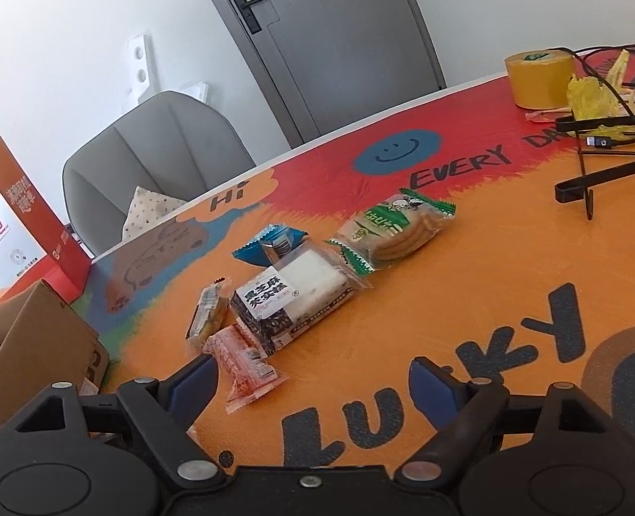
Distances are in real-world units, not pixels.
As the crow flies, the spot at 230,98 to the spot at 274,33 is 389 millimeters.
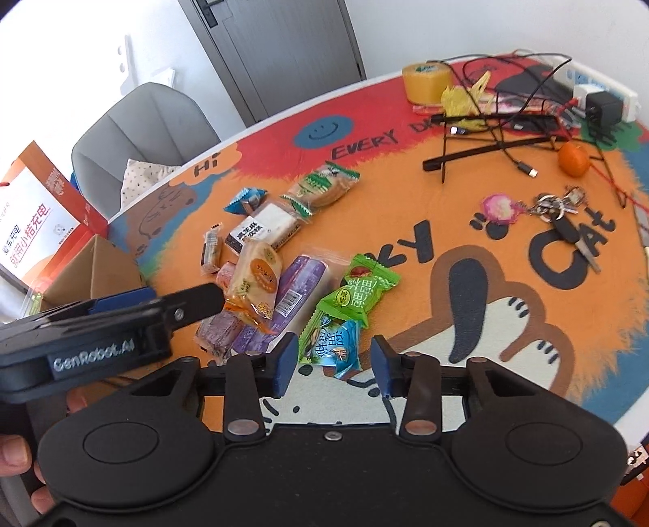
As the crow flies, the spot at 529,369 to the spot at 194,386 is 224 millimeters.
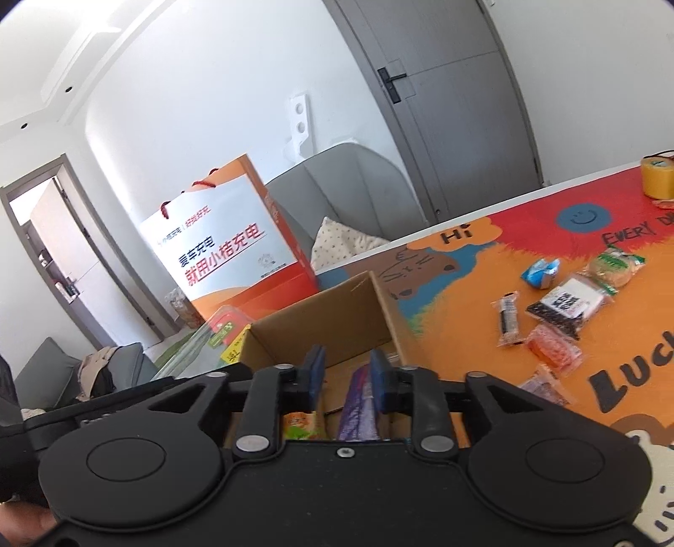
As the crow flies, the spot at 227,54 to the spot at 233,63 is 86 millimeters.
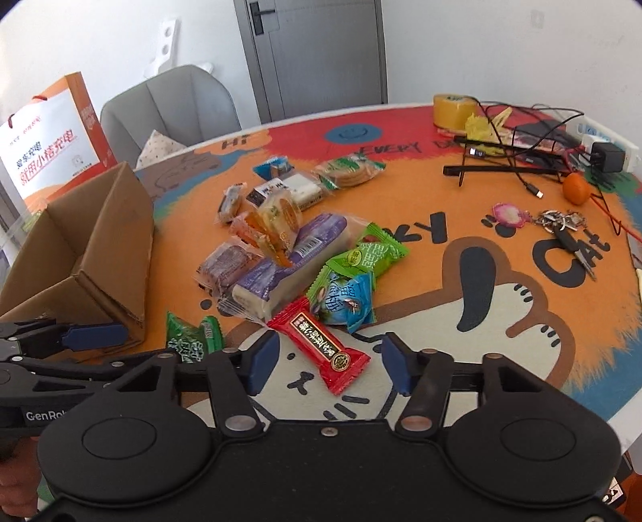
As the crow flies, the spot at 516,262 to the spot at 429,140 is 261 millimeters.
